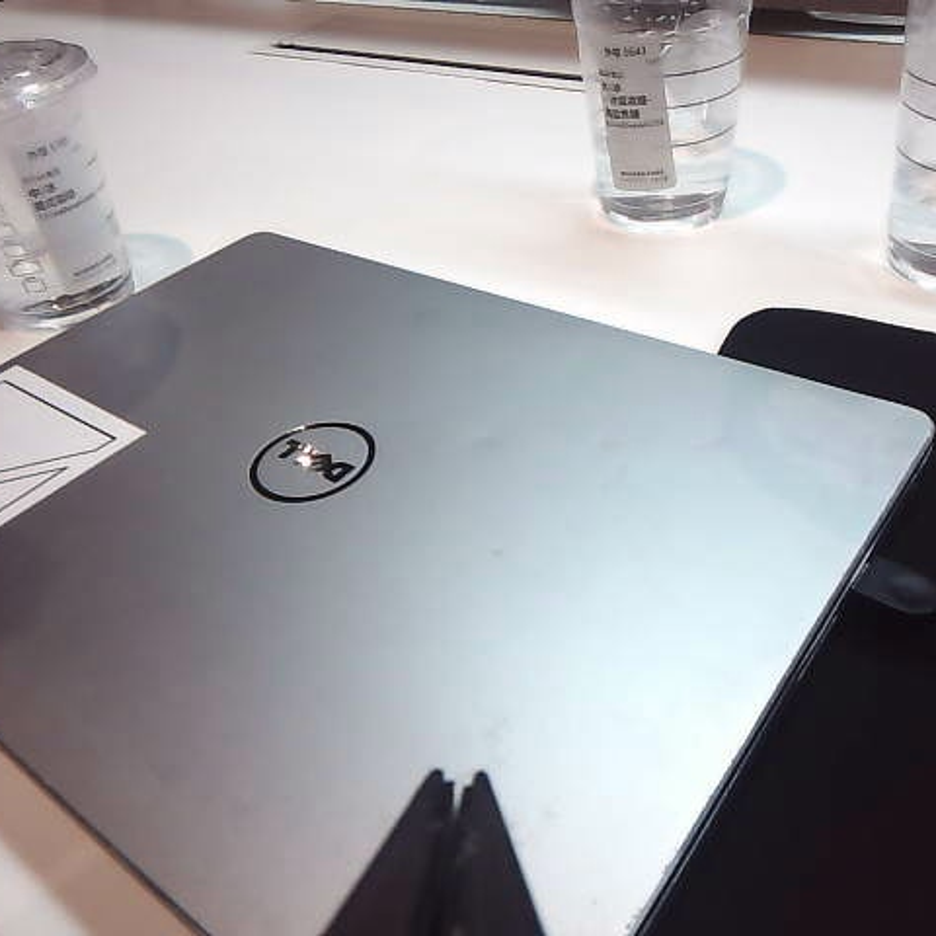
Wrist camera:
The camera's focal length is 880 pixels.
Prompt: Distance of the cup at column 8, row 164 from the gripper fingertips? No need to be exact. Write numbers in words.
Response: thirty-seven centimetres

